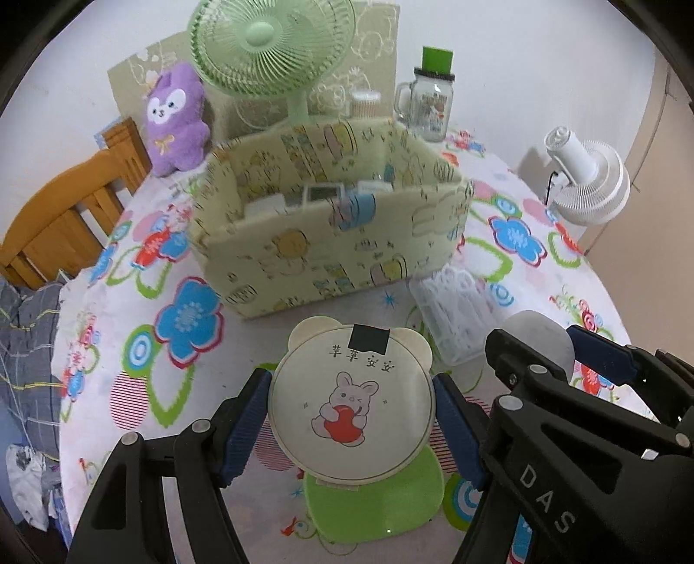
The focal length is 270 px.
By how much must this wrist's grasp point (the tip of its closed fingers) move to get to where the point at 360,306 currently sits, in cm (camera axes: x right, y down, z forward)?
(0.9, -3.2, 9.3)

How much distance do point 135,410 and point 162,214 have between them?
0.933ft

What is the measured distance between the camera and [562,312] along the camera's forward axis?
0.713 ft

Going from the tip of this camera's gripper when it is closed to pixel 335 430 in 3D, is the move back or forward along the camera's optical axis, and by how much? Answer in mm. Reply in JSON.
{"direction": "back", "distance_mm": 29}

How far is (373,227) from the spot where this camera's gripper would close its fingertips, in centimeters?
8.9

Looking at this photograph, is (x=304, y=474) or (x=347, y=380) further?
(x=304, y=474)

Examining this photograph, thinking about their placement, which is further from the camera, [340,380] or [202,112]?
[202,112]

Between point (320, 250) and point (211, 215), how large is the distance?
86 millimetres

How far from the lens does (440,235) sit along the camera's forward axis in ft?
0.624

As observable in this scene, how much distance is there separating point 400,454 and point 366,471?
0.61 inches

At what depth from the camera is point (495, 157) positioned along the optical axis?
1.306 ft

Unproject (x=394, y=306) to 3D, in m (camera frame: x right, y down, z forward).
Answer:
(0.038, 0.003, 0.223)

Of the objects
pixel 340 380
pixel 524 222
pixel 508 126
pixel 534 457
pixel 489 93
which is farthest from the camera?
pixel 508 126

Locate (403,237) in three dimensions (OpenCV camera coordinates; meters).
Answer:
(0.037, -0.045, 0.177)

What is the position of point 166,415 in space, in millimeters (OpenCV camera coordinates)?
(-153, 93, 169)

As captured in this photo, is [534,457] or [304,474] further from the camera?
[304,474]

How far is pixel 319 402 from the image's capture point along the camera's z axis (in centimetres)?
10.7

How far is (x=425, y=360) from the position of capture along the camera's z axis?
0.118m

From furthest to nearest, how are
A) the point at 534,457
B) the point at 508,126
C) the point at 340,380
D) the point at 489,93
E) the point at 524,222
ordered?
1. the point at 508,126
2. the point at 489,93
3. the point at 524,222
4. the point at 340,380
5. the point at 534,457

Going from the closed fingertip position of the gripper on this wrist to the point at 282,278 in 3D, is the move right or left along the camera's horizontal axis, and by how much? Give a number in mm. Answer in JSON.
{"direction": "left", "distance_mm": 47}

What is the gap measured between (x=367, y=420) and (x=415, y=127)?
0.478 meters

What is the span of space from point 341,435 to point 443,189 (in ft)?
0.510

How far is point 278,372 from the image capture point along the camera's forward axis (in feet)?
0.375

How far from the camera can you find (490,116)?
0.489 metres

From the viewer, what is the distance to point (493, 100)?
446 mm

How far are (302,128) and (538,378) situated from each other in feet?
0.905

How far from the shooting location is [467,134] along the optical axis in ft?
1.484
